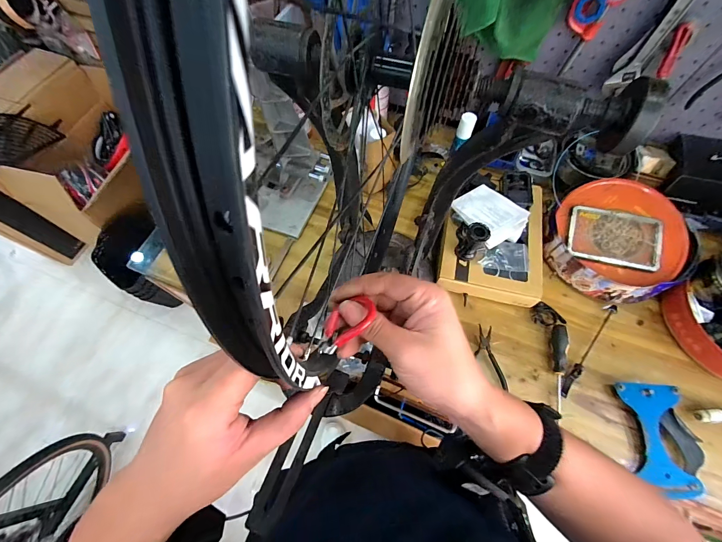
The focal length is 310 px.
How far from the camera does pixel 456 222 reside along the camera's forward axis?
2.476 feet

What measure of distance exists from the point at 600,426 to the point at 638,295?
30.4cm

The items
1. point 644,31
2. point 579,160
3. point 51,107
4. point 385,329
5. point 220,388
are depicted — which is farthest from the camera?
point 51,107

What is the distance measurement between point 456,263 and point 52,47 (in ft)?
6.636

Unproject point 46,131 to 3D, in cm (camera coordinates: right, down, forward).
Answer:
(-137.3, -61.0, 136.4)

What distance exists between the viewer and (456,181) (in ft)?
1.254

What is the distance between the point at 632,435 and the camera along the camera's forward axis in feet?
2.024

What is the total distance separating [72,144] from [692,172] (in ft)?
7.428

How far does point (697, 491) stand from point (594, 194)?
2.035 ft

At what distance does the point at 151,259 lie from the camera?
2.607 feet

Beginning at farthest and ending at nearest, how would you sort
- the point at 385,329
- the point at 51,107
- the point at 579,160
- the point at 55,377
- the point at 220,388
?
the point at 55,377 → the point at 51,107 → the point at 579,160 → the point at 385,329 → the point at 220,388

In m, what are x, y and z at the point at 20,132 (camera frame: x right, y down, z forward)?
(-1.442, -0.588, 1.324)

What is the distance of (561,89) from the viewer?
0.250 m

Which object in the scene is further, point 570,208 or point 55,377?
point 55,377

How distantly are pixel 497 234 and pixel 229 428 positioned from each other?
64.5cm

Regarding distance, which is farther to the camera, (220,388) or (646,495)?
(646,495)

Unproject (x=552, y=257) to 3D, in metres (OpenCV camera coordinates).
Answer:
(0.457, -0.033, 0.746)

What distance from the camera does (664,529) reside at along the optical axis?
242 mm

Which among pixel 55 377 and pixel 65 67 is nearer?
pixel 65 67

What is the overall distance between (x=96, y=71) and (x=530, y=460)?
87.05 inches

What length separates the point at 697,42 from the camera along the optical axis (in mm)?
613

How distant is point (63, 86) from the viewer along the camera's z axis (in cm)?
142.0

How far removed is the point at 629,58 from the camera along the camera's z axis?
65.1 cm
